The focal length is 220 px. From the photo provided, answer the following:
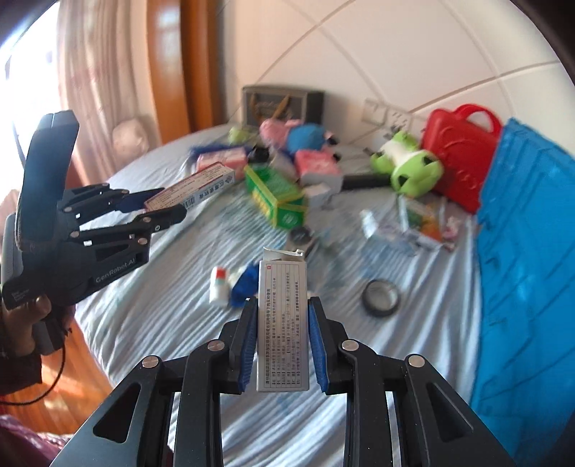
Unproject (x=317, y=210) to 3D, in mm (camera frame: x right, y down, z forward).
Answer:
(68, -67, 428)

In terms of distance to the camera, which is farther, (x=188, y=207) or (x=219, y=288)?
(x=219, y=288)

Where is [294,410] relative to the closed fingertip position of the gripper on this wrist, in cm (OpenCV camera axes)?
(1.2, 14.5, 6.5)

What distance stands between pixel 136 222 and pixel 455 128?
635 millimetres

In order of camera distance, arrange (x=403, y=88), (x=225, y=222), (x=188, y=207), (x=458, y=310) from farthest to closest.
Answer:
(x=403, y=88), (x=225, y=222), (x=458, y=310), (x=188, y=207)

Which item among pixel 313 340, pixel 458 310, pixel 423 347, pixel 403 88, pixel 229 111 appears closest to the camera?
pixel 313 340

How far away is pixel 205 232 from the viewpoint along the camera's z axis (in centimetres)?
38.3

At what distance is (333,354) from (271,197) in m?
0.322

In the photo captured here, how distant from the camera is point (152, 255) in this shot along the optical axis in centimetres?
32.4

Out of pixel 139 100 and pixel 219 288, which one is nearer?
pixel 219 288

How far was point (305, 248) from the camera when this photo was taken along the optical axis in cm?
33.4

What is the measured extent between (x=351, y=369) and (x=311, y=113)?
728mm

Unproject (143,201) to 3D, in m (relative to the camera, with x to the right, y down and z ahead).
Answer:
(-0.133, -0.042, 0.180)

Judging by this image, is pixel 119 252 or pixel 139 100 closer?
pixel 119 252

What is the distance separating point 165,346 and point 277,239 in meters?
0.243

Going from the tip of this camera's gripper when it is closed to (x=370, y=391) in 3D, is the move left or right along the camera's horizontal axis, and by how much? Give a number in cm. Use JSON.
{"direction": "right", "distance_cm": 2.6}

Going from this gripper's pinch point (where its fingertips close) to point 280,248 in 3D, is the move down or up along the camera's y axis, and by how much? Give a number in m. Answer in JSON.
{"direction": "up", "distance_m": 0.031}

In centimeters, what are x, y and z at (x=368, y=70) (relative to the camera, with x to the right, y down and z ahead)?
(26.9, -54.9, 49.8)

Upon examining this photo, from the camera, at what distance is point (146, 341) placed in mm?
238

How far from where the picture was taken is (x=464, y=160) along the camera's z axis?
388 millimetres

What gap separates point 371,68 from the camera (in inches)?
19.23

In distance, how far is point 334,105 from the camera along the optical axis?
64.3 cm

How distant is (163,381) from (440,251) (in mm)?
455

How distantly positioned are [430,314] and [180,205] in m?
0.352

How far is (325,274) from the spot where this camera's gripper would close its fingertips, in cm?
20.4

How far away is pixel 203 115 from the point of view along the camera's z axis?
82.9 cm

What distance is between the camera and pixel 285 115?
639 mm
